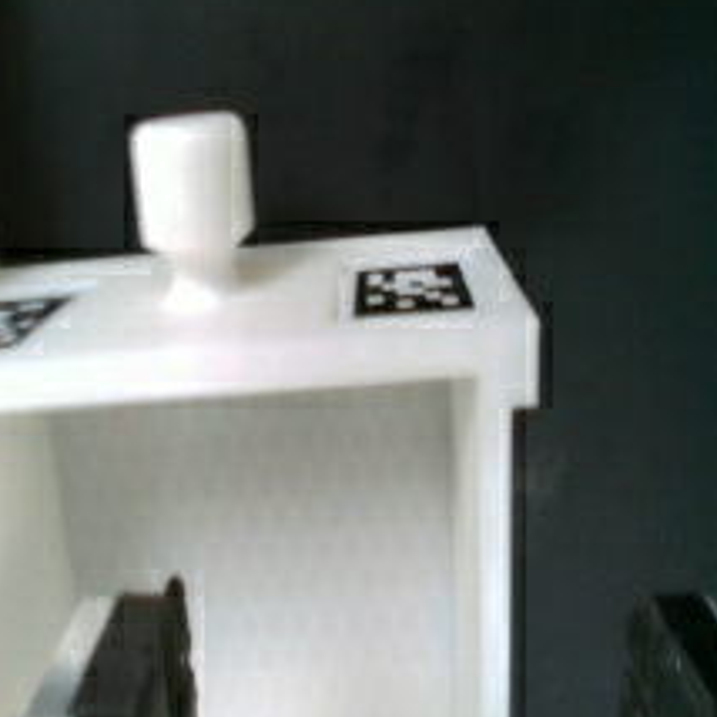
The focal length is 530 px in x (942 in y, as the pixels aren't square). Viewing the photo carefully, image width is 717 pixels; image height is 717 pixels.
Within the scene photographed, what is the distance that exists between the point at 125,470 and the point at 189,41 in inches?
2.37

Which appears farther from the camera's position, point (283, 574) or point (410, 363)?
point (283, 574)

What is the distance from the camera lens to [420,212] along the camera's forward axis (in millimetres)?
120

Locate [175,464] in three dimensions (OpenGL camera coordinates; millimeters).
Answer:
(-45, -14, -131)

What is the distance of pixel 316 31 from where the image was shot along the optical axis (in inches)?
4.45

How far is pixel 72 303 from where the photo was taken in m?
0.10

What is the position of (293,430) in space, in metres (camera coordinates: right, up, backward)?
(-0.016, -0.010, -0.127)

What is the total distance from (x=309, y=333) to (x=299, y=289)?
0.02 metres

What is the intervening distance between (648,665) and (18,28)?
13.9cm

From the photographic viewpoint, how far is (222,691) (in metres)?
0.14

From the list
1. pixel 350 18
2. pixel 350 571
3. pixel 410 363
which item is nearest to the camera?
pixel 410 363

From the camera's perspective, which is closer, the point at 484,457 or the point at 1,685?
the point at 484,457

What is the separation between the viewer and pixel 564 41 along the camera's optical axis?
11.1 cm

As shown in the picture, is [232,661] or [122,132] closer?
[122,132]

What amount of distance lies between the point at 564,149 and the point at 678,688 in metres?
0.07

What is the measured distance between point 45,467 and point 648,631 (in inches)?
5.17

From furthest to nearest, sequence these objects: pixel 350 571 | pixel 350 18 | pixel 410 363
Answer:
1. pixel 350 571
2. pixel 350 18
3. pixel 410 363

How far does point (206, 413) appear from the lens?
0.419 ft

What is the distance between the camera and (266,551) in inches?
5.27

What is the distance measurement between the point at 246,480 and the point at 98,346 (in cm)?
5.3

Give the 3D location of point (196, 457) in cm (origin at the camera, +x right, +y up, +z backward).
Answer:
(-4.0, -1.4, -13.0)

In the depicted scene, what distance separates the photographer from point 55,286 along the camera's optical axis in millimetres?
111

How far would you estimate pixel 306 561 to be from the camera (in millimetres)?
134
